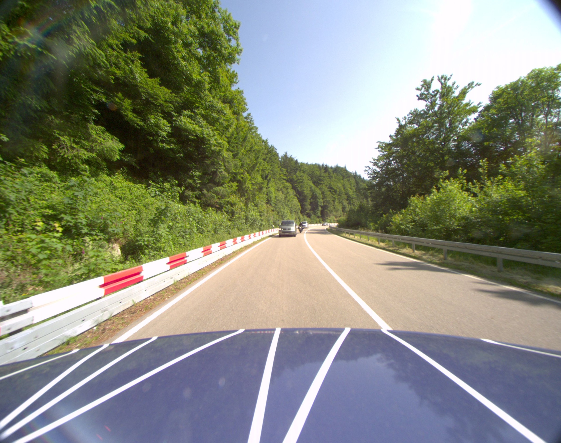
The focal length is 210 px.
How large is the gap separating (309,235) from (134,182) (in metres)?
18.5

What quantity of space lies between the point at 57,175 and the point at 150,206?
3.13 meters

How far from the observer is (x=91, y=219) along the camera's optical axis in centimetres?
602

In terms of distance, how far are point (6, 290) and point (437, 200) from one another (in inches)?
671

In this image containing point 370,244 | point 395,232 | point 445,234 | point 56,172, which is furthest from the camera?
point 395,232

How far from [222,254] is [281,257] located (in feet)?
9.19

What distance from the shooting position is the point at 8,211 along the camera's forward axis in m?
4.84

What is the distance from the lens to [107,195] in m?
8.51

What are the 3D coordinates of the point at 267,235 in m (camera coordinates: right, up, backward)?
(-1.54, -1.63, -24.11)

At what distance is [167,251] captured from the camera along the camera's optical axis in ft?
25.7

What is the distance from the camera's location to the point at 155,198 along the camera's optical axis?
12411 millimetres

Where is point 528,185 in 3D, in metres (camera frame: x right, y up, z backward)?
(9.59, 1.37, -8.10)

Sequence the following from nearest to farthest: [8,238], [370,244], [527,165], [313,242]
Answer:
[8,238]
[527,165]
[370,244]
[313,242]

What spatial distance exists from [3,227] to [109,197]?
4115 millimetres

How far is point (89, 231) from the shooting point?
6.21 meters

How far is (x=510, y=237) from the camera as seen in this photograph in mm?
7862

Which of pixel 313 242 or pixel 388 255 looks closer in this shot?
pixel 388 255

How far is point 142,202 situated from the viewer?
10.3 meters

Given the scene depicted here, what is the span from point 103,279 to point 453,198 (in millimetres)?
14867

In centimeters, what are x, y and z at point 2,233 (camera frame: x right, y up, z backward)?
(-651, -28, -473)

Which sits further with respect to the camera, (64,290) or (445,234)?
(445,234)

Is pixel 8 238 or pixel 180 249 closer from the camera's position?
pixel 8 238

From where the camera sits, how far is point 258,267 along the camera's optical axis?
7.97 m
